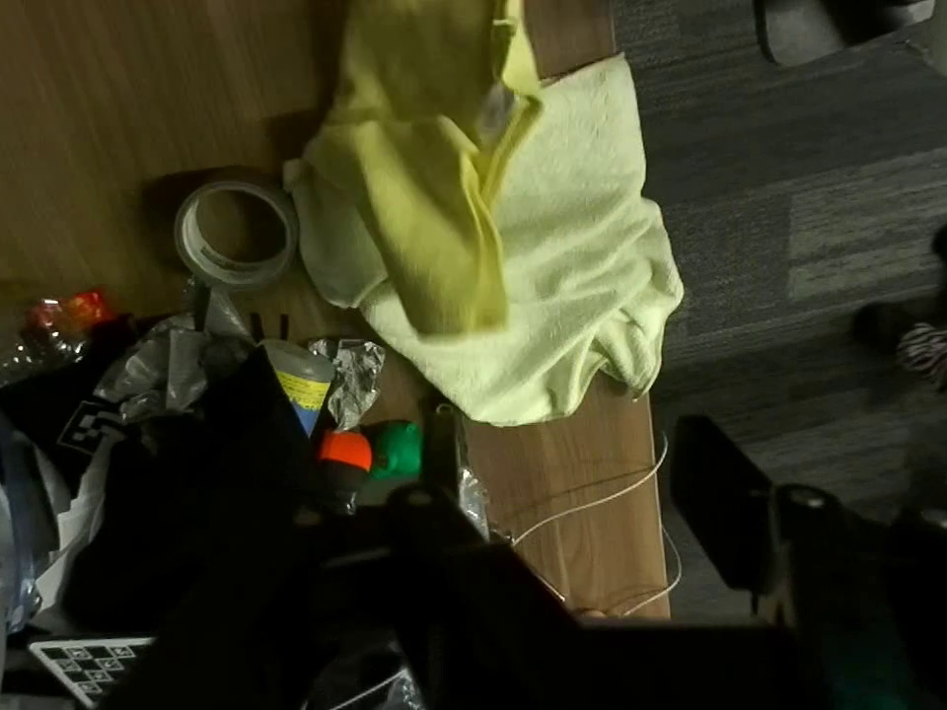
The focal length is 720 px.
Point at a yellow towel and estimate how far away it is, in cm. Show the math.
Position in the image: (436, 105)
Opposite edges: (310, 142), (503, 171)
Size in pixels = √((503 − 310)² + (171 − 142)²) = 195 px
Physical size ≈ 14.3 cm
Distance from the camera = focal length × physical size / size in pixels = 720 × 14.3 / 195 = 52.8 cm
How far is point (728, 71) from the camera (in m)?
1.30
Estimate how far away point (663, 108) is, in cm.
131.9
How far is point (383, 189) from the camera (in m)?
0.49
